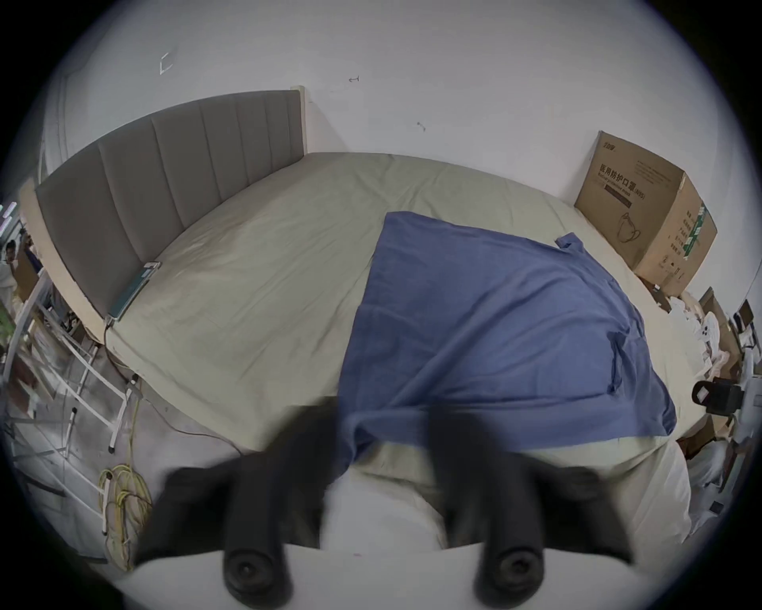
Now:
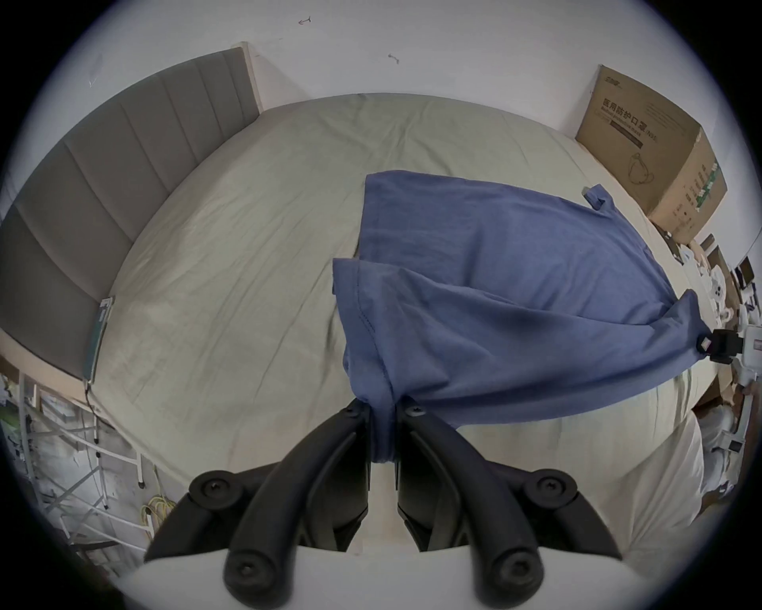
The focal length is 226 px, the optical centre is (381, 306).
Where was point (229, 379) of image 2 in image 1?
[260, 326]
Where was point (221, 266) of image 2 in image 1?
[267, 260]
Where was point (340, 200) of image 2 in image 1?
[360, 235]
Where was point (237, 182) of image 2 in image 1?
[285, 208]
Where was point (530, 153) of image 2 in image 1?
[520, 216]
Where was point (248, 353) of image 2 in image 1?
[279, 313]
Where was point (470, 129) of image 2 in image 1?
[472, 194]
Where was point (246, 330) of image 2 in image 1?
[281, 299]
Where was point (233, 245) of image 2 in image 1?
[279, 249]
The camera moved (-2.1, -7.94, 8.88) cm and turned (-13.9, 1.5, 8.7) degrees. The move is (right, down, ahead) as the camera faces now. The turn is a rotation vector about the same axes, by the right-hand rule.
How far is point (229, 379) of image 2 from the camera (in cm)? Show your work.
Match in image 1: (260, 326)
Lens distortion: too large to triangulate
Depth ≈ 16.6 cm
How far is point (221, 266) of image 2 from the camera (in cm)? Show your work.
Match in image 1: (267, 260)
Lens distortion: too large to triangulate
Depth ≈ 23.0 cm
